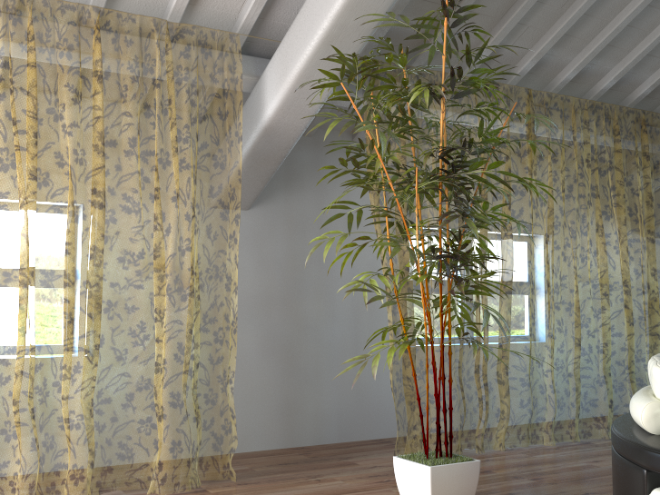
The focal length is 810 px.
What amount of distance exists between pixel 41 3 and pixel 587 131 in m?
9.57

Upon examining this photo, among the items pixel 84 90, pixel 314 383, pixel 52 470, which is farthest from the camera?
pixel 84 90

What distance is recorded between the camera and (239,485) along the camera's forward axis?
4.49 meters

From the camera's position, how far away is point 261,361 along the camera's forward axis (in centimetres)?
559

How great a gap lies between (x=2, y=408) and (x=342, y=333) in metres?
6.44

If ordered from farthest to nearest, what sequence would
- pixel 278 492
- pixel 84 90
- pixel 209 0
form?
1. pixel 84 90
2. pixel 209 0
3. pixel 278 492

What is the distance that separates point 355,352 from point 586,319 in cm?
513

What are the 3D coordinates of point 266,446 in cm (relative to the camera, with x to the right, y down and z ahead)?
(-43, 136, 557)

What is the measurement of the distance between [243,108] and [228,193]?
5.58 m

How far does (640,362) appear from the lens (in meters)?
10.4

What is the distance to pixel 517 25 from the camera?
538cm

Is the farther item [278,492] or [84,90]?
[84,90]

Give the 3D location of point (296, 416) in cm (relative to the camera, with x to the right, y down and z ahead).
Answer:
(-24, 119, 570)

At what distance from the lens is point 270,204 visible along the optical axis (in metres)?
5.70

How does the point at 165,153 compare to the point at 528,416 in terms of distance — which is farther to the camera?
the point at 165,153

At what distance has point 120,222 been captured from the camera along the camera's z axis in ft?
35.3

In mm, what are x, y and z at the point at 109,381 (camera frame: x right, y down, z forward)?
(-2812, 1712, 10389)

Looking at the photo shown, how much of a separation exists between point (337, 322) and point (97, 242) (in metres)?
12.2

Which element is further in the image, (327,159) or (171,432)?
(171,432)

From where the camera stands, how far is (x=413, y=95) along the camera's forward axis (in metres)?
3.64

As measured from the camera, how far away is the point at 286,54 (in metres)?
4.53

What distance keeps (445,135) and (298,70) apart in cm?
104

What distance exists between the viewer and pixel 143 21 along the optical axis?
10786 mm
